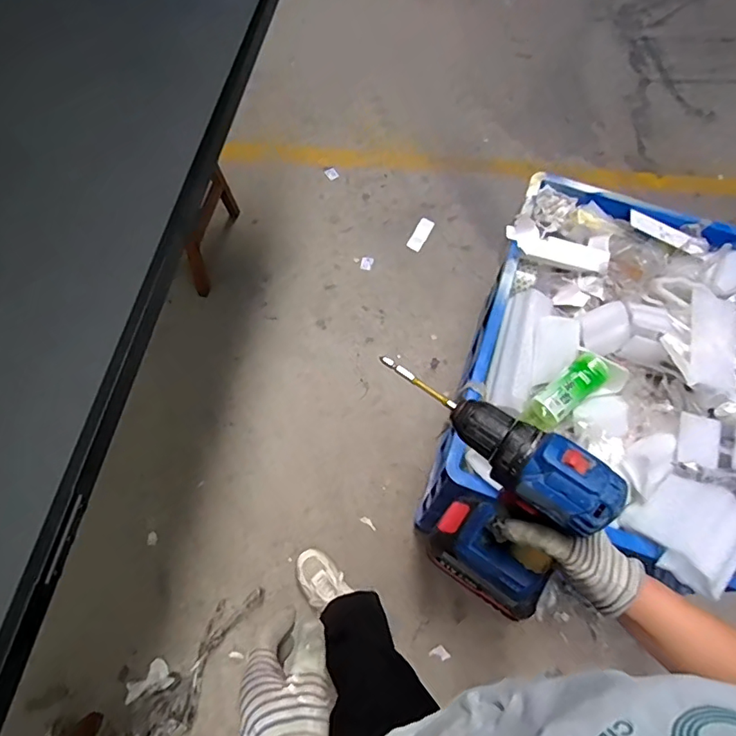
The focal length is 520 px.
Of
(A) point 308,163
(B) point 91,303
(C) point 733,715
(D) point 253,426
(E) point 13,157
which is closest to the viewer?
(C) point 733,715

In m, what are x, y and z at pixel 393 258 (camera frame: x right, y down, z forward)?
(0.090, -0.388, 1.832)

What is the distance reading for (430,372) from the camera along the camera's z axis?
1.68 m

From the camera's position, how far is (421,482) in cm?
148.8

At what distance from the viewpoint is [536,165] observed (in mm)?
1866

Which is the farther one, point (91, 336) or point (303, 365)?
point (303, 365)

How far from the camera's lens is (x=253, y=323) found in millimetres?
1719

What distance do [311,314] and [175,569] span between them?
2.812 ft

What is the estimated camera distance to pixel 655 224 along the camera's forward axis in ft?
4.00

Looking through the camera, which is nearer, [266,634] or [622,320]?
[266,634]

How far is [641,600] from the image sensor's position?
426mm

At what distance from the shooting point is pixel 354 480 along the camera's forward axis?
4.937ft

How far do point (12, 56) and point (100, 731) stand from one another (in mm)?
1402

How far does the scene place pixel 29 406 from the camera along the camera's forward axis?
3.234 ft

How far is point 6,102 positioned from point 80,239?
243 mm

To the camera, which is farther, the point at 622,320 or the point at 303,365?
the point at 303,365

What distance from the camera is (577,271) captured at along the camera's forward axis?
1.15 metres

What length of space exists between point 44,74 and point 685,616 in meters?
1.20

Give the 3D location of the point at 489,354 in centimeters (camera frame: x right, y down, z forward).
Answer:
(24.2, -2.8, 102.6)

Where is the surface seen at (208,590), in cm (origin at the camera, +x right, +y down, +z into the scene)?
(-42.7, 59.6, 138.2)

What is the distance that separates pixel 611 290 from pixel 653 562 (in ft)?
1.79

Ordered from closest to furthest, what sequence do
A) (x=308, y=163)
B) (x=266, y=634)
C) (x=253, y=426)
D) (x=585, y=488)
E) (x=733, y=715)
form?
(x=733, y=715)
(x=585, y=488)
(x=266, y=634)
(x=253, y=426)
(x=308, y=163)

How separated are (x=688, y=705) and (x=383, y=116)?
2.24 m
